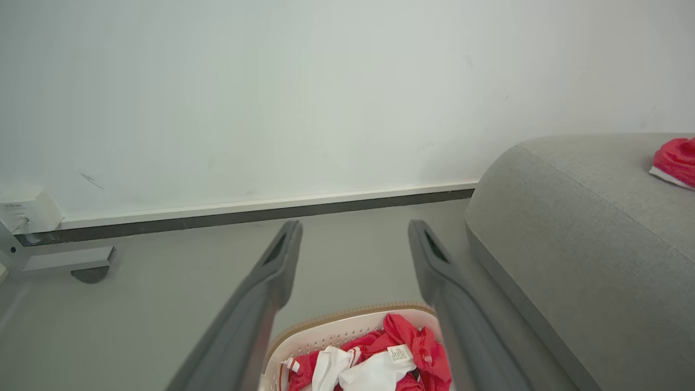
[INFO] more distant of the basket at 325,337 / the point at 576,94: The point at 576,94
